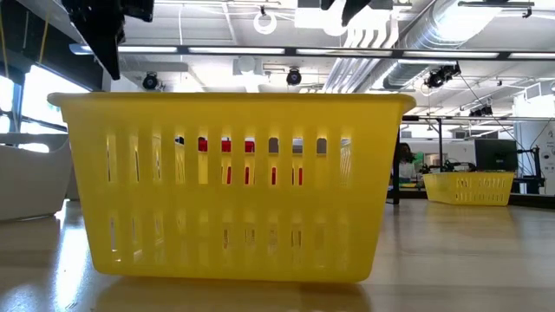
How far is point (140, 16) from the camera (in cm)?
45.5
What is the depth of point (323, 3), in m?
0.350
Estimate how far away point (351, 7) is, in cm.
36.8
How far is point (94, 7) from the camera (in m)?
0.348
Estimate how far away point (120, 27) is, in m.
0.406
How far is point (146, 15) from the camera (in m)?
0.448
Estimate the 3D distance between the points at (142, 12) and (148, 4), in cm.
1.8
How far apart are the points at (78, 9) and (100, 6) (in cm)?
8.1
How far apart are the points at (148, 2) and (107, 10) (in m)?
0.065
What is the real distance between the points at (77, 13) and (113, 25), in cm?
6.4
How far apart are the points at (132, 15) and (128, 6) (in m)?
0.037
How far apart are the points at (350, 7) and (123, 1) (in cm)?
32.7
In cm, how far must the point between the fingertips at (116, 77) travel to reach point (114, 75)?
1.5
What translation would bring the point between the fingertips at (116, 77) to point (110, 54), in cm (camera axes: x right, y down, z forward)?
0.6, -2.7, -2.6
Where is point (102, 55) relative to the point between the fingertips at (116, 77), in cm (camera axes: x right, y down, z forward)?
-0.3, -2.4, -3.0
